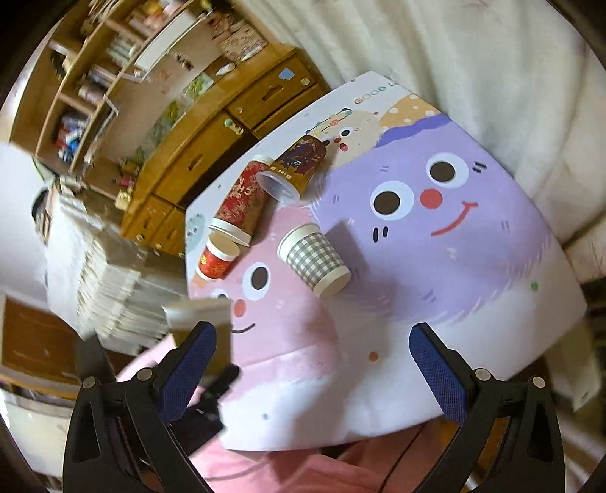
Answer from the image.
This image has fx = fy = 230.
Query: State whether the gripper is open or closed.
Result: It is open.
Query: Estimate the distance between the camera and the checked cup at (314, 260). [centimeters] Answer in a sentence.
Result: That's 32.6 cm.
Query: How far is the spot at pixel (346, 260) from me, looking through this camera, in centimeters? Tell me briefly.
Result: Roughly 37.6 cm.
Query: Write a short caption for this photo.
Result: A robot gripper reaches over a table covered with a cartoon-patterned mat and several paper cups.
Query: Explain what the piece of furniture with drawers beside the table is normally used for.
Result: It is normally used for storing things.
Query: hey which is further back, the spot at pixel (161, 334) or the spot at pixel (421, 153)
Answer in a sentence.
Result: That would be the spot at pixel (161, 334).
